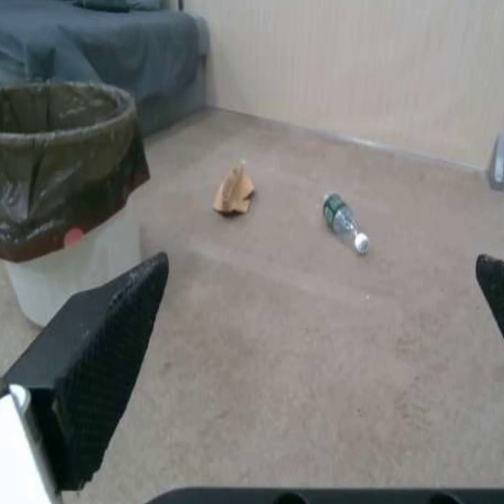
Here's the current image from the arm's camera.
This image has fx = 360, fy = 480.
The trash bin and the green-labelled bottle: which one is nearer to the camera?
Answer:
The trash bin.
What depth would a depth sensor at the camera report for the crumpled brown paper bag?
Answer:
Approx. 0.953 metres.
The green-labelled bottle, length end to end?
Answer:
Approx. 0.153 metres.
